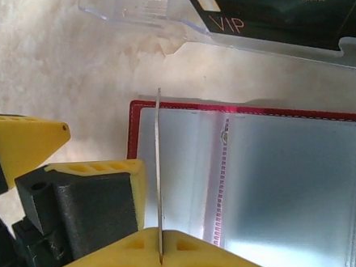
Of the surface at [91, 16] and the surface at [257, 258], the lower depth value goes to the surface at [257, 258].
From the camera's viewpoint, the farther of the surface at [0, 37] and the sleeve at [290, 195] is the surface at [0, 37].
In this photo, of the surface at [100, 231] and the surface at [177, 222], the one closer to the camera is the surface at [100, 231].
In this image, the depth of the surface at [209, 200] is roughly 17.7 centimeters.
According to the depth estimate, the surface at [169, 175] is 20.0 centimeters from the camera.
